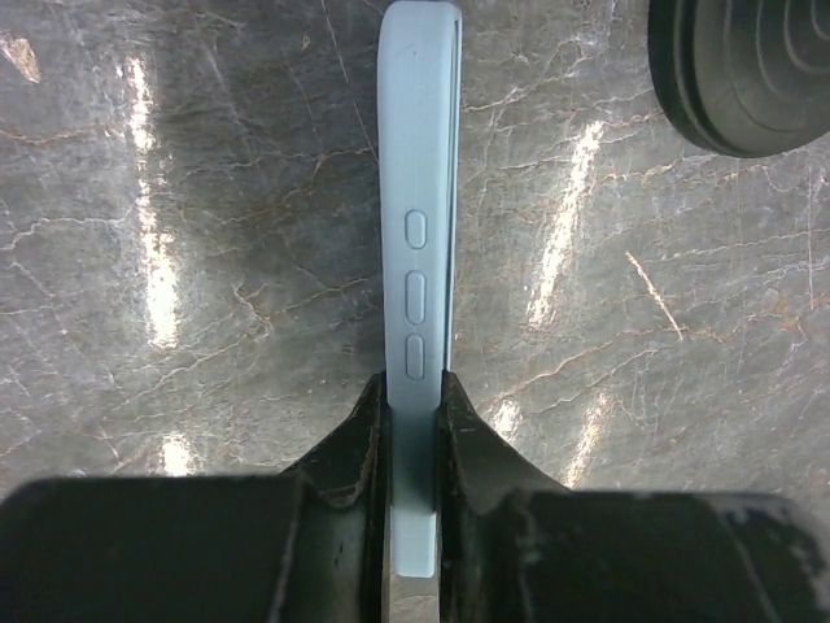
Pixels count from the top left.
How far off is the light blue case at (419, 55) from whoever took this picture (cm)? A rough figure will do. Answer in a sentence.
The light blue case at (419, 55) appears at a camera distance of 8 centimeters.
